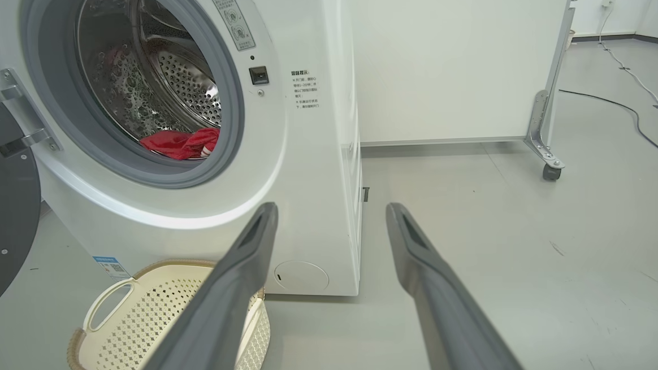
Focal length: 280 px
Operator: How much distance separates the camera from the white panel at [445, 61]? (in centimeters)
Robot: Roughly 78.6cm from the viewpoint.
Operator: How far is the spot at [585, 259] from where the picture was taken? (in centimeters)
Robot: Its depth is about 58.3cm.
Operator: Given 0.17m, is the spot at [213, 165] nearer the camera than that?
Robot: No.
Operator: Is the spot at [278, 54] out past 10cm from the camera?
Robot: Yes.
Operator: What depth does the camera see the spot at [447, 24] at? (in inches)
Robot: Looks like 28.7in.
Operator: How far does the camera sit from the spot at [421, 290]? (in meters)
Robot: I'd estimate 0.073m.
